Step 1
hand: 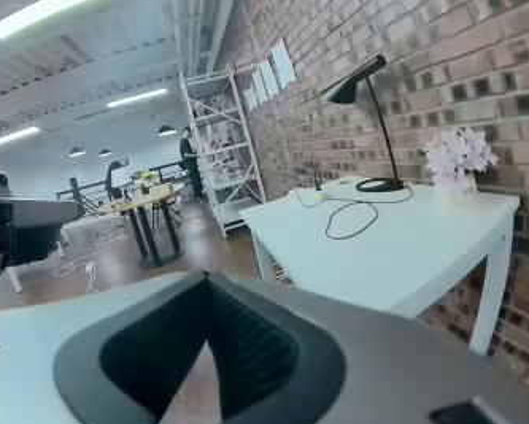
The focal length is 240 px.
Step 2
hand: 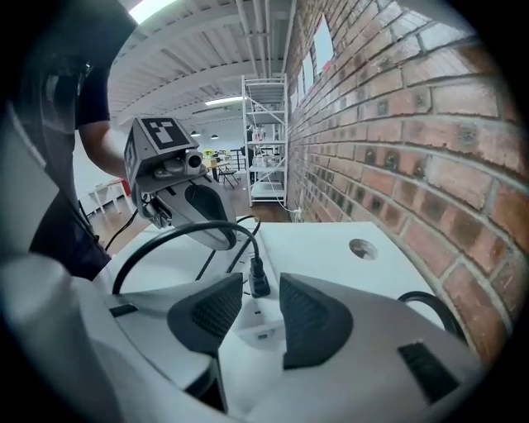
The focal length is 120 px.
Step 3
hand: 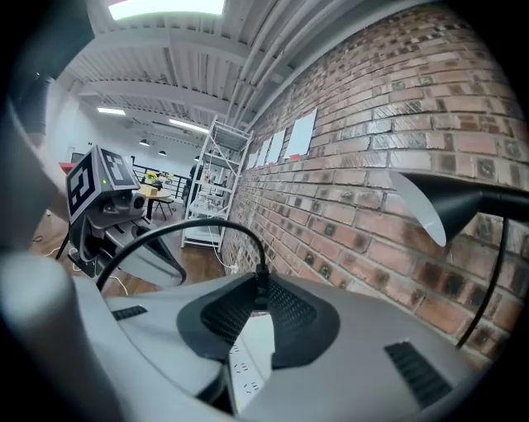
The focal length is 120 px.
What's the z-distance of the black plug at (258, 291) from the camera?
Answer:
0.10m
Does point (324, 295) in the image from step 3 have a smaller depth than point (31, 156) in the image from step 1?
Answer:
yes
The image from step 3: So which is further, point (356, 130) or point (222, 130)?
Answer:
point (222, 130)
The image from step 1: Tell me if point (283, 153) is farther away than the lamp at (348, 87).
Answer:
yes
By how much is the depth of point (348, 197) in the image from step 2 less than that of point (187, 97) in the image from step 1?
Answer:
1.94m
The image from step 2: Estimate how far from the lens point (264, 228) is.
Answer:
0.26m
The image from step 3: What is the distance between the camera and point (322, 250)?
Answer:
0.38m
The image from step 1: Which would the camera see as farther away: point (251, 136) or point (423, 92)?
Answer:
point (251, 136)
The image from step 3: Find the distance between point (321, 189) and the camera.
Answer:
0.45m
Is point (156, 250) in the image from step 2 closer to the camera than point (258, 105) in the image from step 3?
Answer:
yes
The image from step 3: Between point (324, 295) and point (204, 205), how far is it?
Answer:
1.96m
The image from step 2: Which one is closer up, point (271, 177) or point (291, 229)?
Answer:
point (291, 229)
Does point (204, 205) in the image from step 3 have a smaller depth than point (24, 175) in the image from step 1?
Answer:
yes
